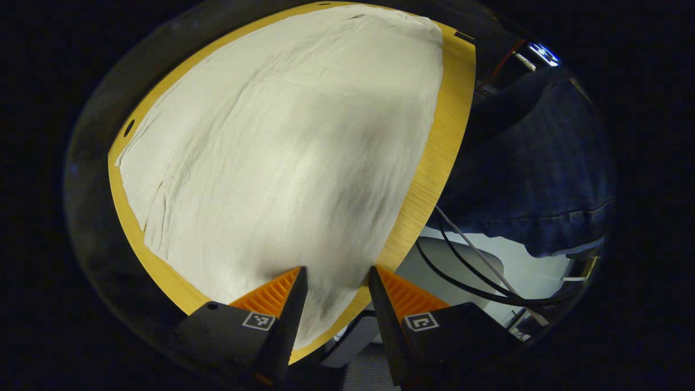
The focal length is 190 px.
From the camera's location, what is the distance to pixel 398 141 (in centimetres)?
16.2

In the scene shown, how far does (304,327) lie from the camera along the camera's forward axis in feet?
0.47

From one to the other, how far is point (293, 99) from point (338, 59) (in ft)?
0.30

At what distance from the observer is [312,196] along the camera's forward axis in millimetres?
152

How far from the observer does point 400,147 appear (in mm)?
161

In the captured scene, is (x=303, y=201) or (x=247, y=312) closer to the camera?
(x=247, y=312)

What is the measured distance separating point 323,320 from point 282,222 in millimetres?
123

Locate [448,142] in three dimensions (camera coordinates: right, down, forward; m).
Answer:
(0.107, -0.062, 0.166)

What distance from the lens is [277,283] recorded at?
111 mm

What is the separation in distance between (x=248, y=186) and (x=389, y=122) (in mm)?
148

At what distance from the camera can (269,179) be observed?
0.493ft

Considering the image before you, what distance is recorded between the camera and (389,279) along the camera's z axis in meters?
0.12

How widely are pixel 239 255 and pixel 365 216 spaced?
0.408 ft

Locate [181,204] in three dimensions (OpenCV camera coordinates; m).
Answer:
(-0.182, 0.012, 0.141)

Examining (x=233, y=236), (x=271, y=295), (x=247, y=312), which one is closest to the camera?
(x=247, y=312)

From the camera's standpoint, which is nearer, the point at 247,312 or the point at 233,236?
the point at 247,312

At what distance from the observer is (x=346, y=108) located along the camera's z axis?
0.531 ft
